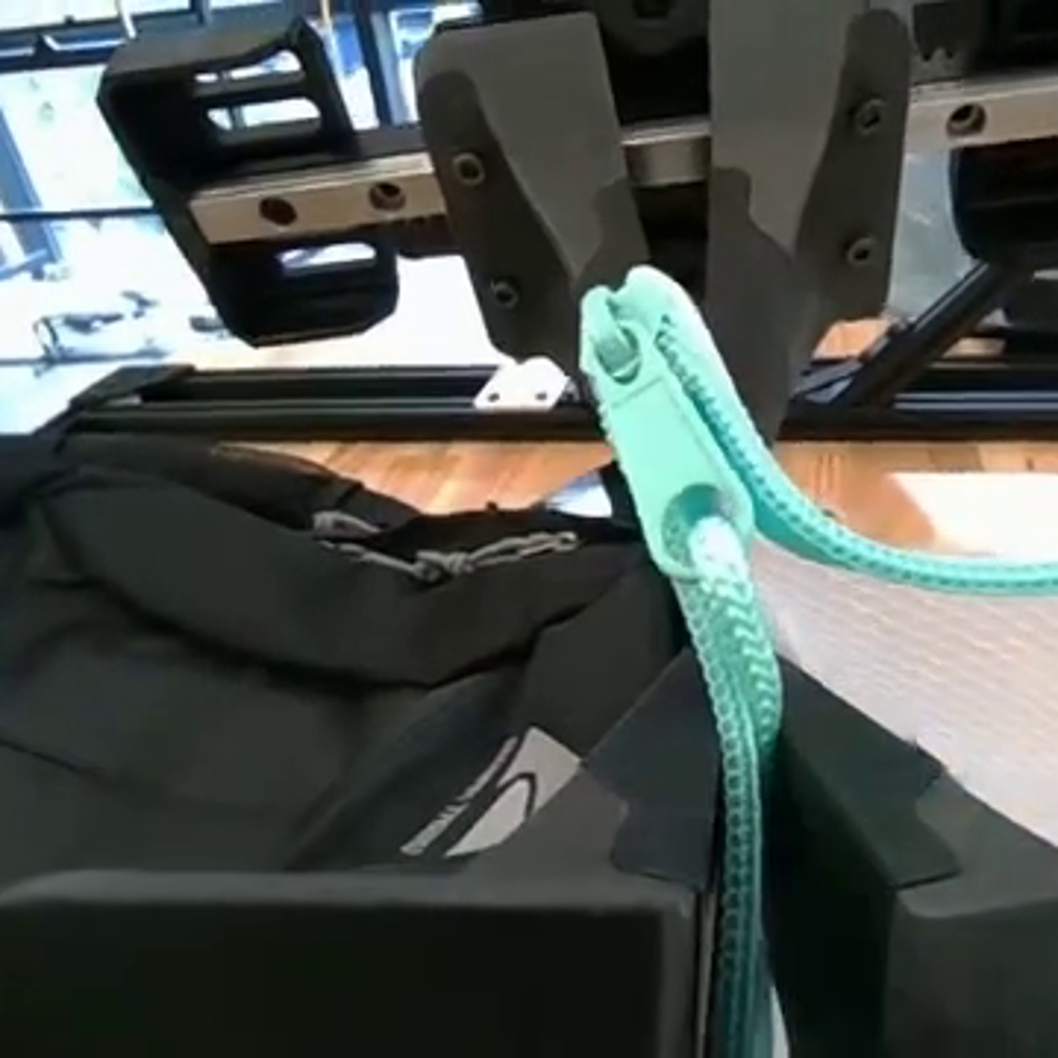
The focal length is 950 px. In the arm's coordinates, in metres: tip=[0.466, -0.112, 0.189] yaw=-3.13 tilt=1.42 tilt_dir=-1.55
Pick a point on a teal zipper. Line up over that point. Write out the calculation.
Teal zipper: pixel (706, 636)
Where the gripper would land: (731, 703)
Offset right in the image: about -0.002 m
Offset up in the image: about -0.015 m (as if seen from straight overhead; perspective puts the point's pixel above the landing spot)
Image right, in the arm's axes = (cos(yaw), sin(yaw)) = (cos(-3.13), sin(-3.13)) = (-1.000, -0.012)
Image up, in the arm's axes = (-sin(yaw), cos(yaw)) = (0.012, -1.000)
Move = offset right * image right + offset up * image up = -0.002 * (-1.000, -0.012) + (-0.015) * (0.012, -1.000) = (0.002, 0.015) m
Goal = tip + move = (0.466, -0.112) + (0.002, 0.015) = (0.468, -0.097) m
Distance to move = sqrt(0.002^2 + 0.015^2) = 0.015 m
Already lined up (within 0.02 m)? 0.015 < 0.02, so yes
